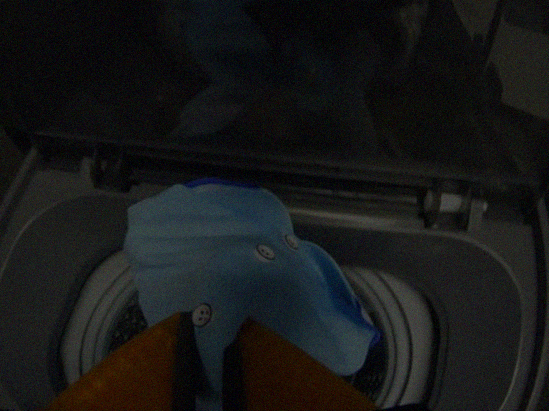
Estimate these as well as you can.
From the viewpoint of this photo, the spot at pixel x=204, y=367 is 0.115 m away.
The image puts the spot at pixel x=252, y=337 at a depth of 0.128 m.
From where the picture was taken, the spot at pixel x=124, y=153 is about 0.252 m away.
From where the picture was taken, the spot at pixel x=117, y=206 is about 0.259 m away.
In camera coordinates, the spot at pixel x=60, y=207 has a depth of 0.252 m.
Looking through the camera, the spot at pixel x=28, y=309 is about 0.248 m away.
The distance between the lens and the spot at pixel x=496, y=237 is 0.265 m.
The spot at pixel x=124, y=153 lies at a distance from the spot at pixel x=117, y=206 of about 0.043 m.
